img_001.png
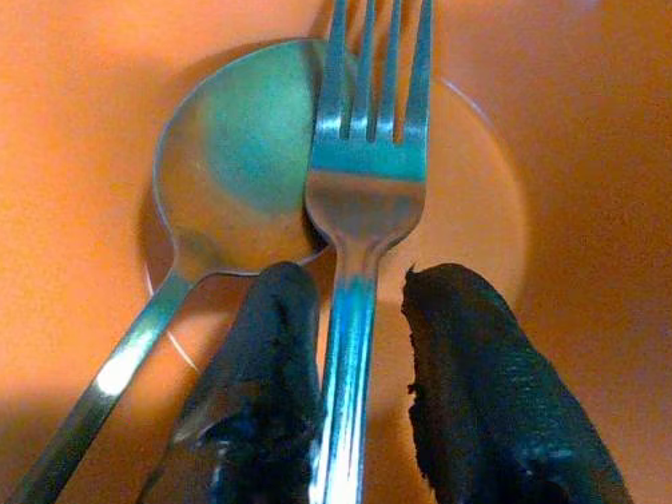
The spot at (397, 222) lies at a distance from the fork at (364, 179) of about 1.2 cm.
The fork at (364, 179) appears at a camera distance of 11.9 cm.
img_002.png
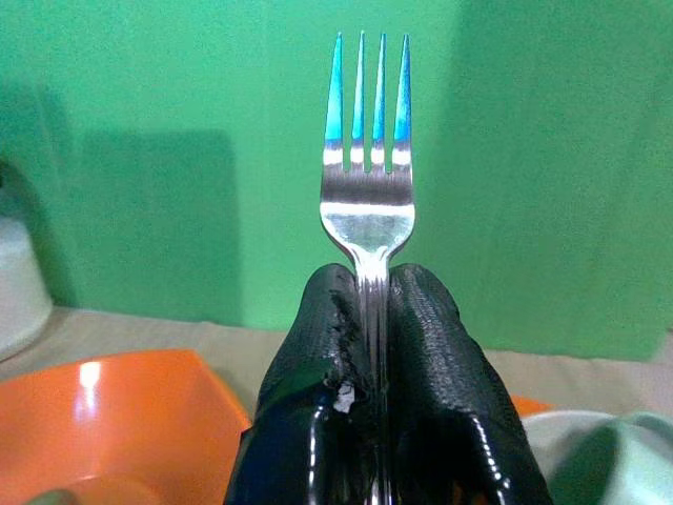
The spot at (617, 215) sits 29.9 cm from the camera.
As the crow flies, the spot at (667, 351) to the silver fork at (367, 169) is 36.6 cm.
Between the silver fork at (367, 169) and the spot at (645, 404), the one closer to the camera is the silver fork at (367, 169).
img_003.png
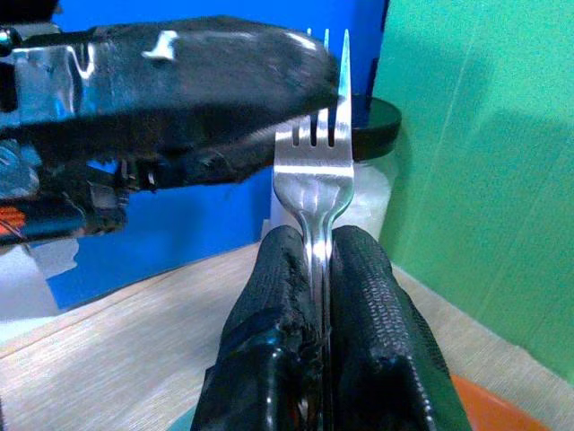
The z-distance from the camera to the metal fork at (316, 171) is 11.6 cm.
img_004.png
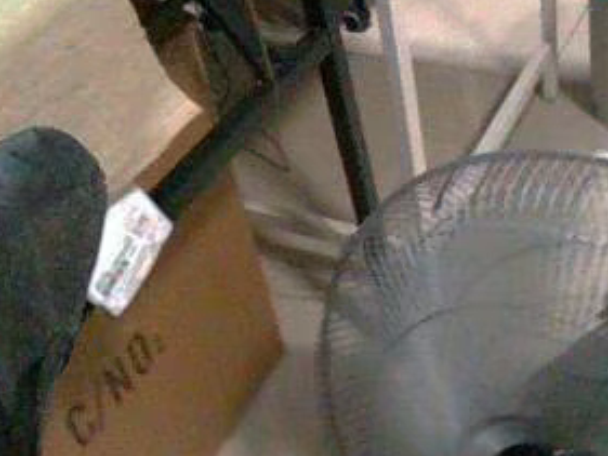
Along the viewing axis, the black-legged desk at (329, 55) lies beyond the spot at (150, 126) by 31.2 cm.
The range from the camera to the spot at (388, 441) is 63.2 cm.
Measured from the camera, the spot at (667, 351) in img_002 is 35.0 cm away.
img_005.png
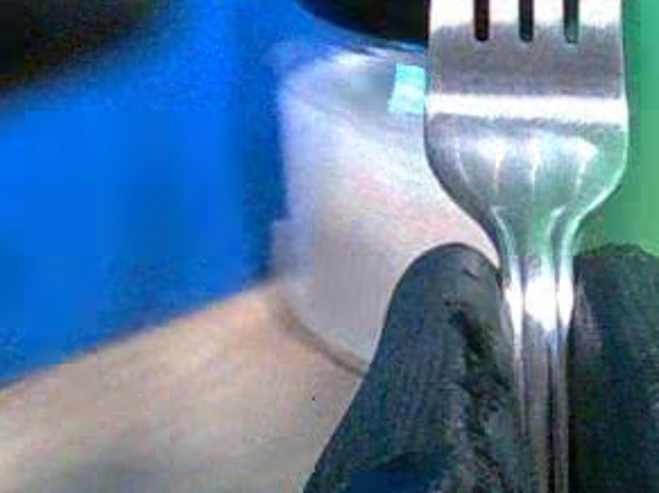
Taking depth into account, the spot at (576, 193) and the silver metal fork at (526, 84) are 1.6 cm apart.
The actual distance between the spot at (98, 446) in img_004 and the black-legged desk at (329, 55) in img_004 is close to 42.0 cm.
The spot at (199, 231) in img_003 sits 34.2 cm from the camera.
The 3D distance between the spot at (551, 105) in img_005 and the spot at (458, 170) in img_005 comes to 1.4 cm.
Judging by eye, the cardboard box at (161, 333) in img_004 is 88.3 cm from the camera.
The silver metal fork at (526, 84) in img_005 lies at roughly 11.0 cm from the camera.
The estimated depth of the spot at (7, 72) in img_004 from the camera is 43.8 cm.
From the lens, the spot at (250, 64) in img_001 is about 12.7 cm away.
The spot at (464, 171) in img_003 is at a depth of 26.7 cm.
